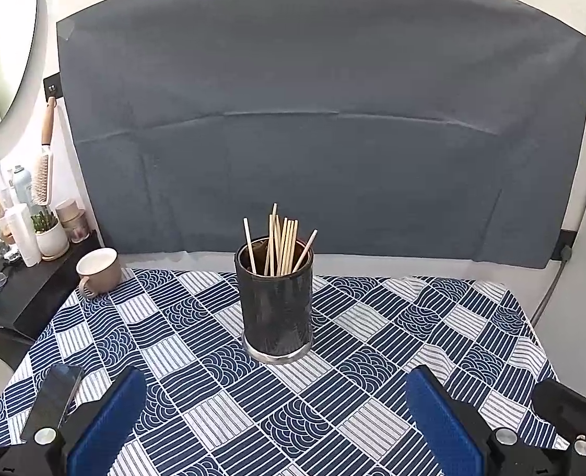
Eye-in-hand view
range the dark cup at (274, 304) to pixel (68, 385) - 0.368 m
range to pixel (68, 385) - 0.383 m
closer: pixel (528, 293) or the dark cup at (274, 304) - the dark cup at (274, 304)
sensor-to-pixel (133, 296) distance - 0.599 m
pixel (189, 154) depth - 0.611 m
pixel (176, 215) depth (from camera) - 0.684 m
